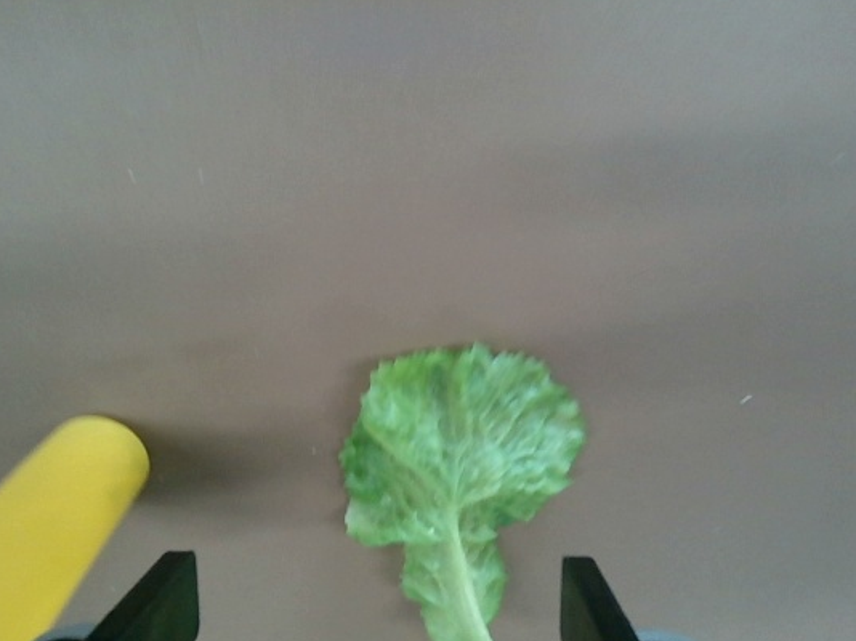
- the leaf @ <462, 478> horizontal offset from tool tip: right by 3 cm
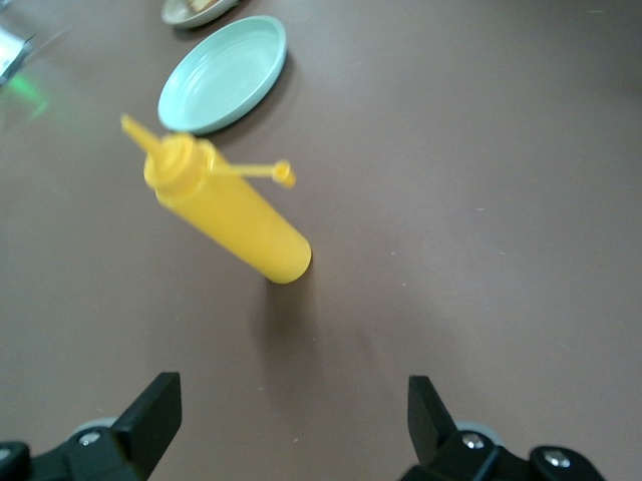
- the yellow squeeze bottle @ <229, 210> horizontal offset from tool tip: left by 5 cm
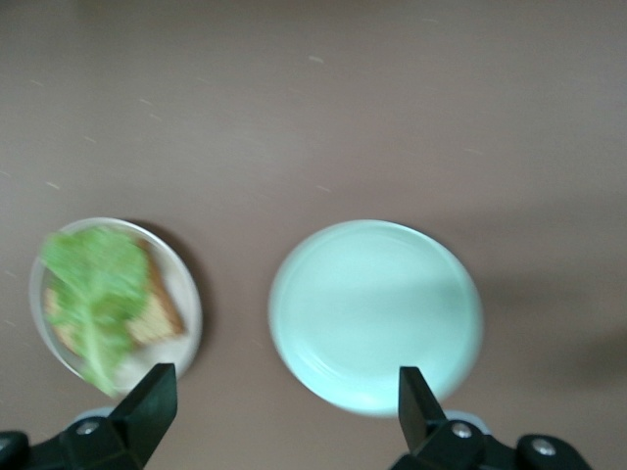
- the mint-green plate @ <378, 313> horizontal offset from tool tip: right by 8 cm
